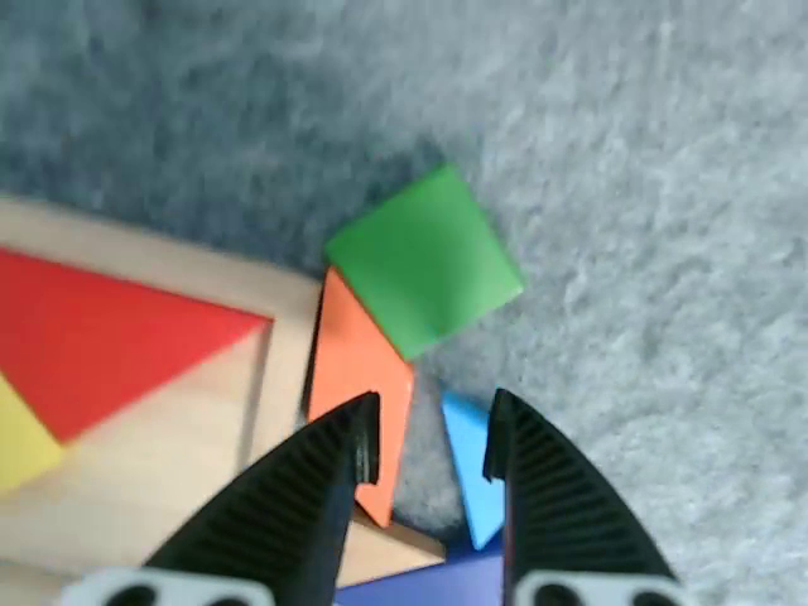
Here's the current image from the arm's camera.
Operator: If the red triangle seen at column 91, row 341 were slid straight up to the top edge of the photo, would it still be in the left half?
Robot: Yes
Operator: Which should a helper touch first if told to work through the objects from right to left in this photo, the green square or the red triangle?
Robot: The green square
